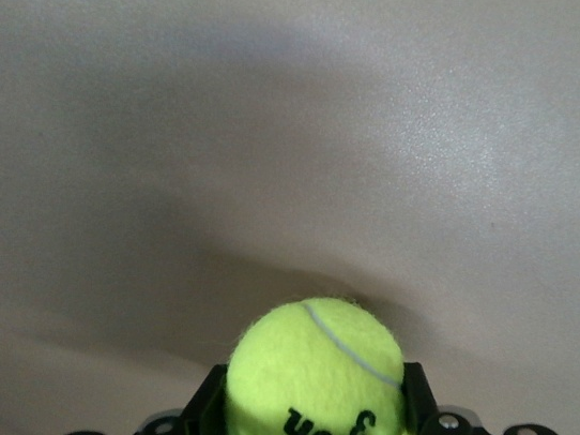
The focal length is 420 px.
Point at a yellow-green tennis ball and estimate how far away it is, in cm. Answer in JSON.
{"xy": [315, 400], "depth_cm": 12.1}
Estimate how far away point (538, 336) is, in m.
0.179
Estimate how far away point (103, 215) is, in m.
0.157
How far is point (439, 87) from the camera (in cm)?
14.9
